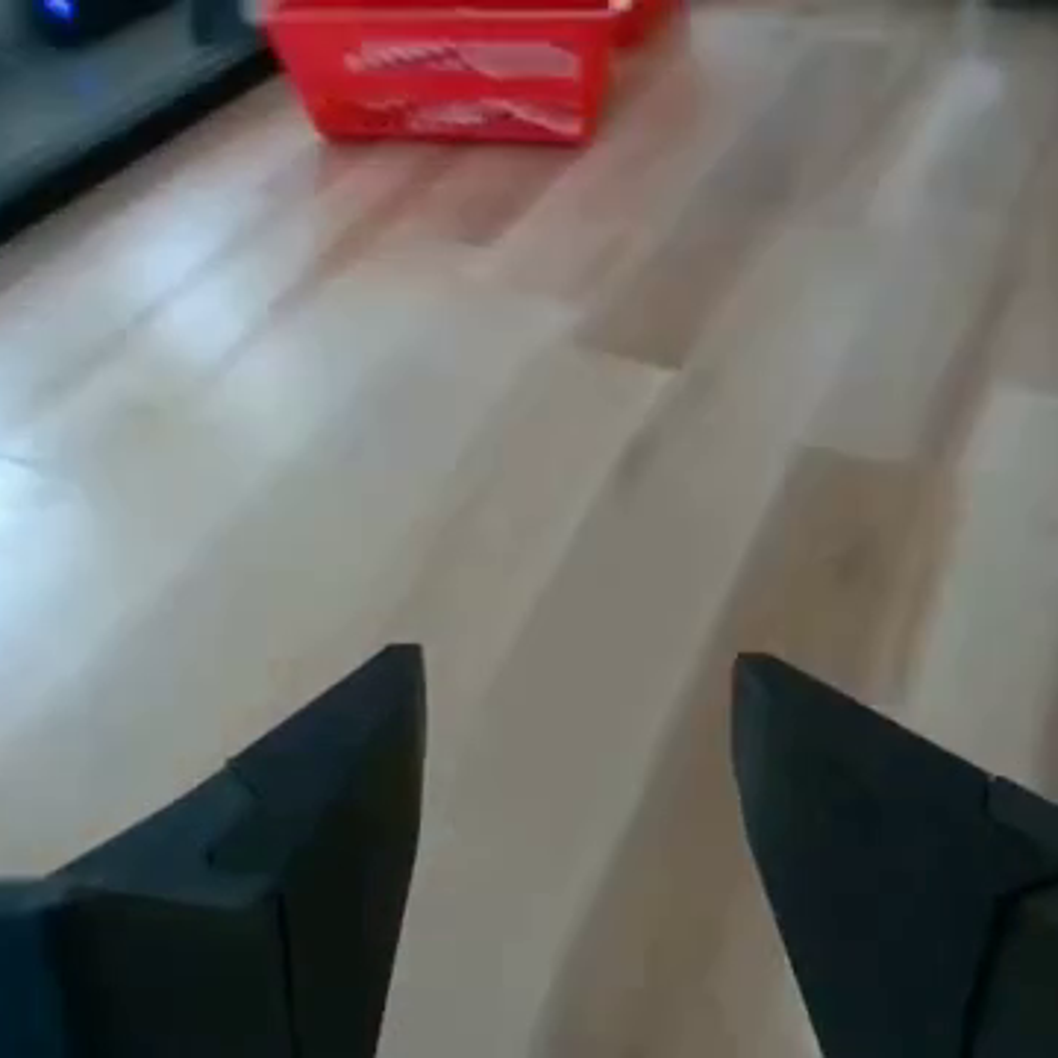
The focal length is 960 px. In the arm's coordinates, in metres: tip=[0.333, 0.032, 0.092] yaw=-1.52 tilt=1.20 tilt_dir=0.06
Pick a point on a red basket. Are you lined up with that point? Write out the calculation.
Red basket: at (407, 69)
Where the gripper would land if it went straight down: (579, 1029)
Offset right in the picture ≈ -0.054 m
Offset up in the picture ≈ 0.356 m
Picture right, in the arm's axes = (cos(yaw), sin(yaw)) = (cos(-1.52), sin(-1.52)) = (0.051, -0.999)
Picture up, in the arm's axes = (-sin(yaw), cos(yaw)) = (0.999, 0.051)
Move = offset right * picture right + offset up * picture up = -0.054 * (0.051, -0.999) + 0.356 * (0.999, 0.051) = (0.353, 0.072) m
New position = tip + move = (0.333, 0.032) + (0.353, 0.072) = (0.686, 0.104) m
Distance to move = sqrt(0.353^2 + 0.072^2) = 0.360 m
Lined up (within 0.02 m)? 0.360 >= 0.02, so no
